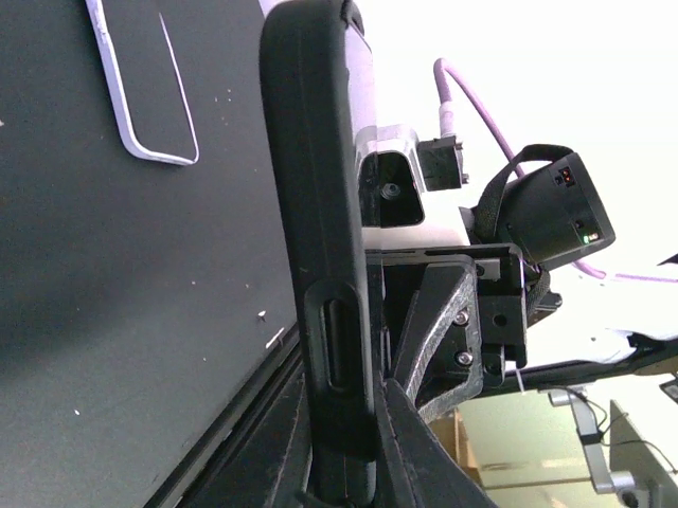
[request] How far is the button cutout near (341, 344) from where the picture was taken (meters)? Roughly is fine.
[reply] 0.07 m
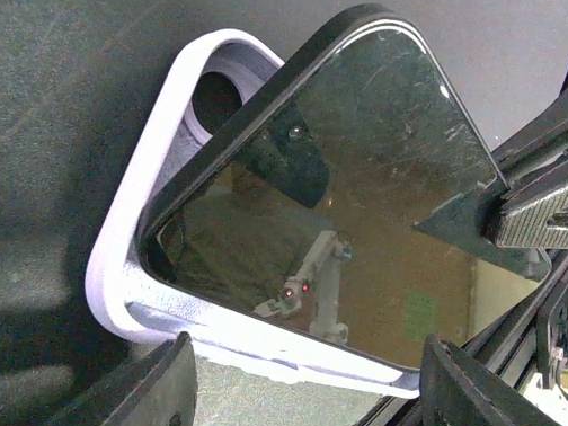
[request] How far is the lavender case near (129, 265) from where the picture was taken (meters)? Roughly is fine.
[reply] 0.09 m
